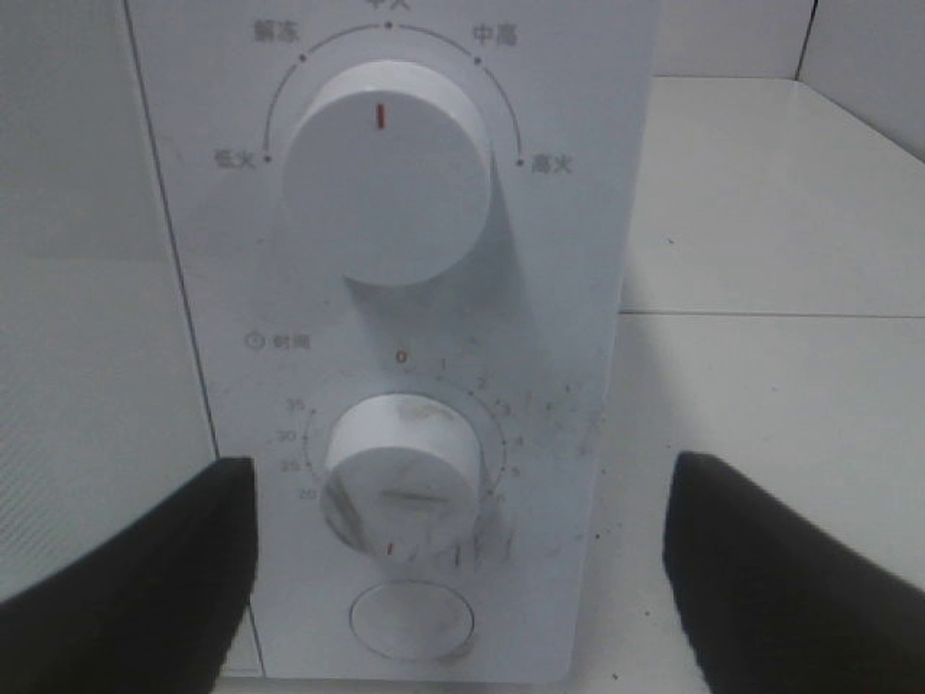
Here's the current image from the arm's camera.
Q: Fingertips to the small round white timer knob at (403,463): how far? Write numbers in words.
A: Four centimetres.
